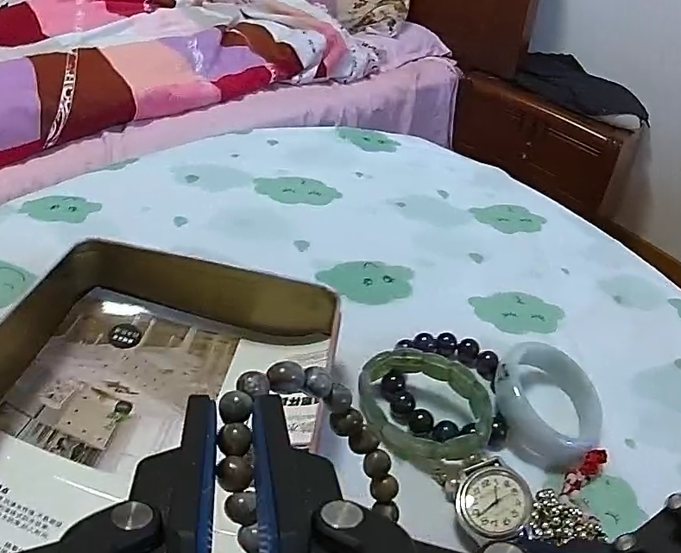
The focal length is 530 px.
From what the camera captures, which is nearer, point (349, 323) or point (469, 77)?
point (349, 323)

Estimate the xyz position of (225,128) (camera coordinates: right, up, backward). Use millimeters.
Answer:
(-210, 280, -961)

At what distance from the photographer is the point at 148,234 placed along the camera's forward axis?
35.2 centimetres

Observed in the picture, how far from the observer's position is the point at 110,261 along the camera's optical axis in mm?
275

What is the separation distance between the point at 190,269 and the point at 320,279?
99 mm

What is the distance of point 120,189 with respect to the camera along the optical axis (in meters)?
0.39

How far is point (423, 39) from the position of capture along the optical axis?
1.53 m

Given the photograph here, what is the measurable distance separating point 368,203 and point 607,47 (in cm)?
152.2

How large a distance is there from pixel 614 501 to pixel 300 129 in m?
0.42

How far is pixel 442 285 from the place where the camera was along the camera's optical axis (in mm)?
359

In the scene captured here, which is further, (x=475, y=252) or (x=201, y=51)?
(x=201, y=51)

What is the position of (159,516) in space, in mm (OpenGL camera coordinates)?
(-27, -38, -74)

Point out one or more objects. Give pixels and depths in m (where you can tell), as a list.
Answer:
- grey-brown bead bracelet (293, 374)
- patchwork quilt (51, 92): 0.737 m
- round table (396, 213): 0.421 m

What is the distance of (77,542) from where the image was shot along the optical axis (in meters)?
0.07

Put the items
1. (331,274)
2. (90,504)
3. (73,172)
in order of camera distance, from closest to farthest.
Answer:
1. (90,504)
2. (331,274)
3. (73,172)

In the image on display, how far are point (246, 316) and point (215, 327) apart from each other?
20 mm

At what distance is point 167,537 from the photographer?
0.07 metres

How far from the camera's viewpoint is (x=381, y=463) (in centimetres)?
14.3
